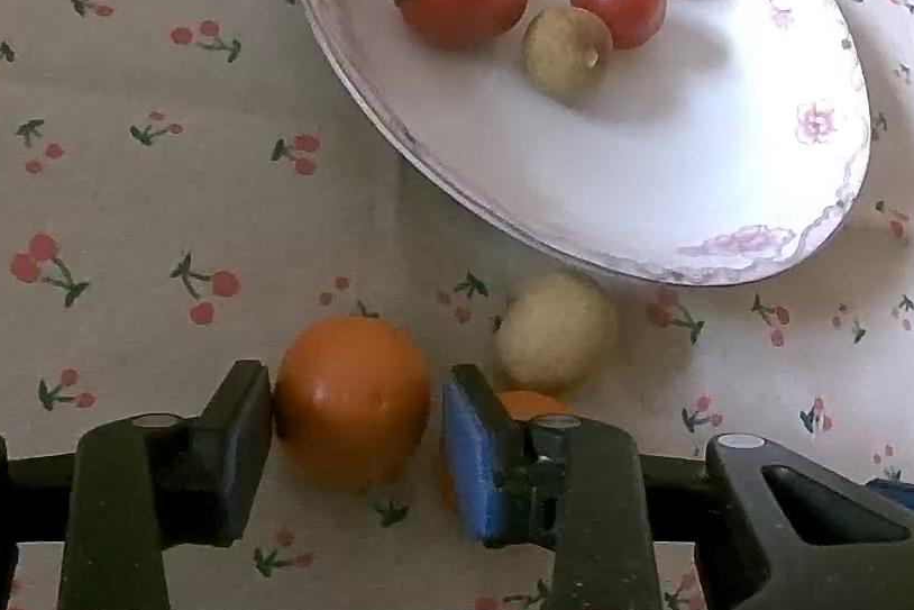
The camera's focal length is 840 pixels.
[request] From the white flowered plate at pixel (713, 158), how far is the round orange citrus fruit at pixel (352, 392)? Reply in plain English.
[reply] Straight-line distance, the white flowered plate at pixel (713, 158) to the round orange citrus fruit at pixel (352, 392): 149mm.
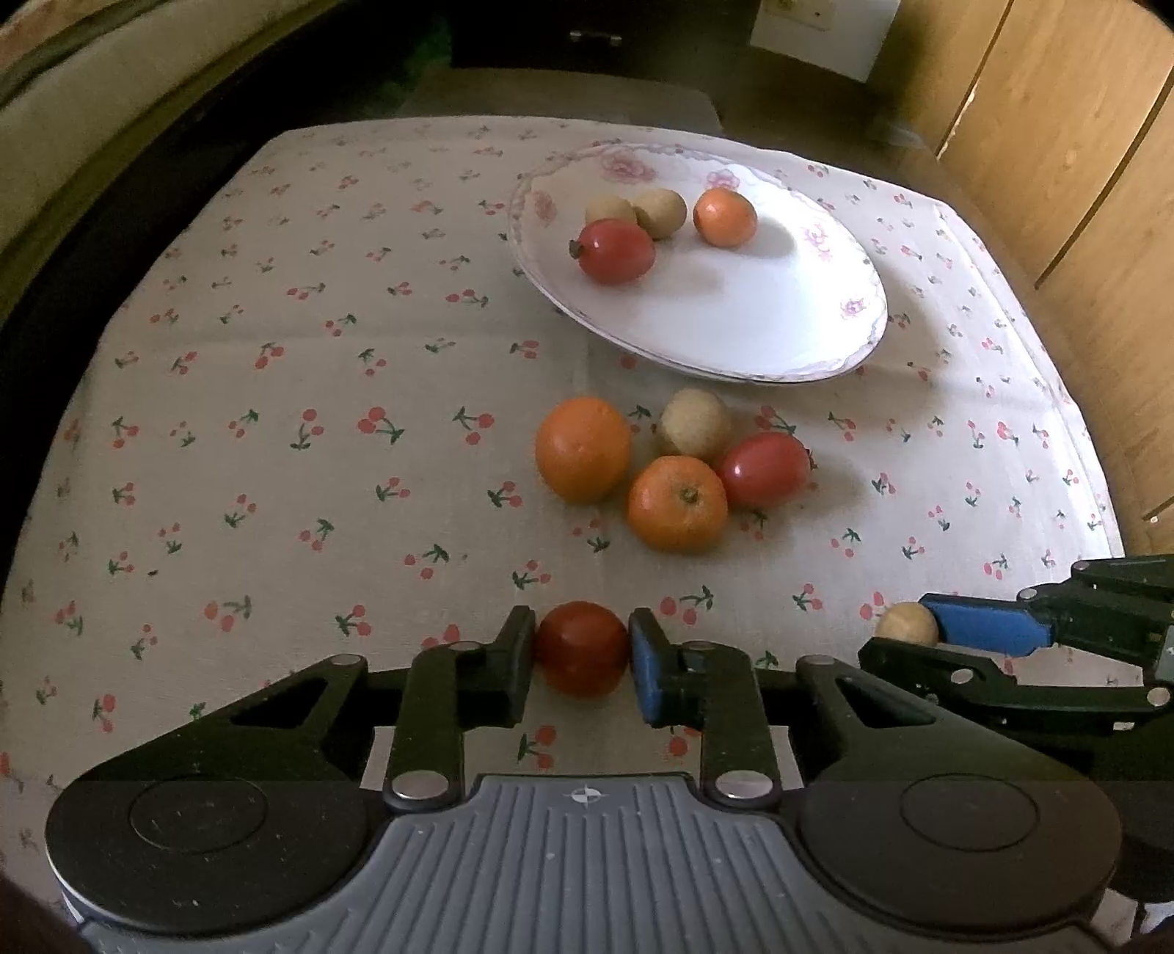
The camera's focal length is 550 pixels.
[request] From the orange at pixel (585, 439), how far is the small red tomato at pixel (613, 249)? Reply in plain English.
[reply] Straight-line distance, the orange at pixel (585, 439) to the small red tomato at pixel (613, 249): 102mm.
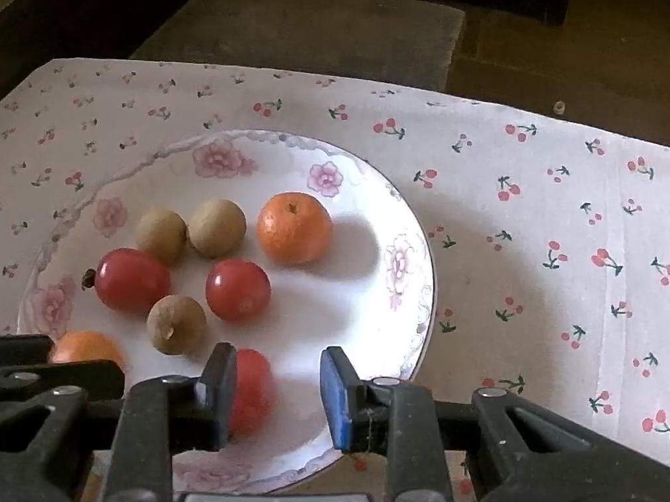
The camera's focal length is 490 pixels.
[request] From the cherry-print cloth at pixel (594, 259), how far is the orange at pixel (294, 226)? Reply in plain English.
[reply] Straight-line distance, the cherry-print cloth at pixel (594, 259) to the orange at pixel (294, 226): 156mm.
